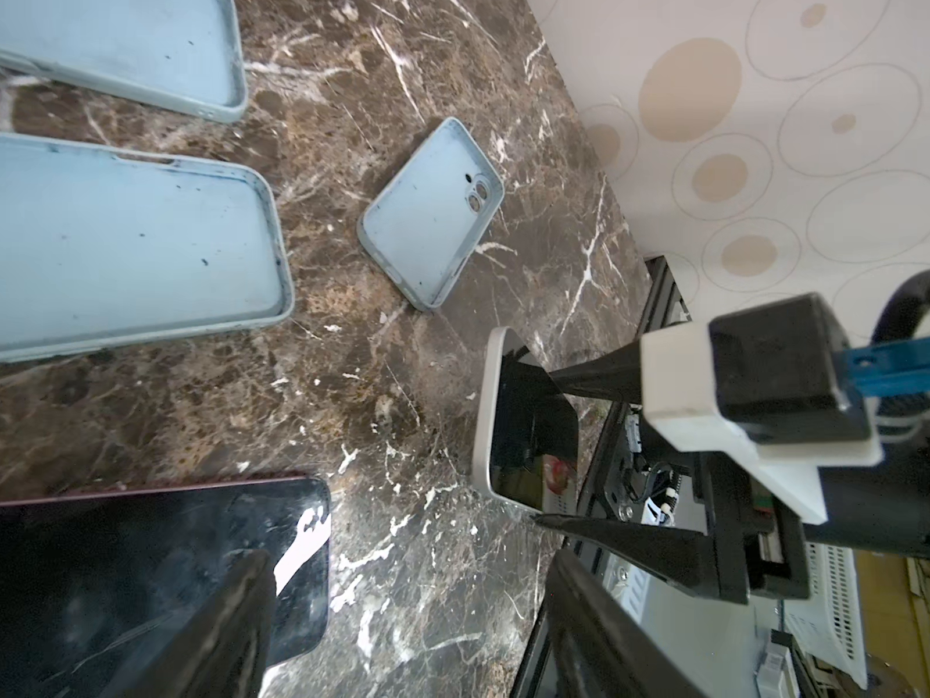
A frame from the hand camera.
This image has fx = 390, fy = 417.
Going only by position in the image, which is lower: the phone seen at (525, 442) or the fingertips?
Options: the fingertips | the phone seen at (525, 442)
the fingertips
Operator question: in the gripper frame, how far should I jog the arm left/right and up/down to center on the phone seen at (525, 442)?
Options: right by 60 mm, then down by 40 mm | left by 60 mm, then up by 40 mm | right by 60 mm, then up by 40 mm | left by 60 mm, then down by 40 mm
right by 60 mm, then down by 40 mm
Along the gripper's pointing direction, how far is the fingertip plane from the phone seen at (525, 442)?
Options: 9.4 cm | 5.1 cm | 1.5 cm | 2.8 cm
9.4 cm
